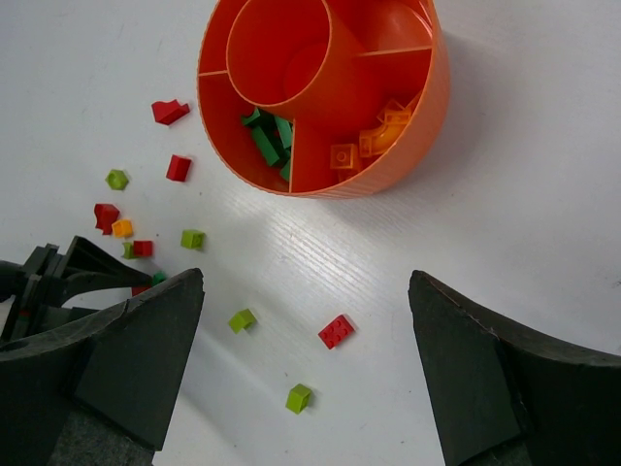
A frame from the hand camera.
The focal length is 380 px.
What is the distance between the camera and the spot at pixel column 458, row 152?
Maybe 265 mm.
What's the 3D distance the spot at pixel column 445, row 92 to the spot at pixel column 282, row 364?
Somewhere around 248 mm.
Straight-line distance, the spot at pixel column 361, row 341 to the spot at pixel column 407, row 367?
Looks like 39 mm.
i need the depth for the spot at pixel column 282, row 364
330 mm.
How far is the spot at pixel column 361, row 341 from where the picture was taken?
That's 299 mm.
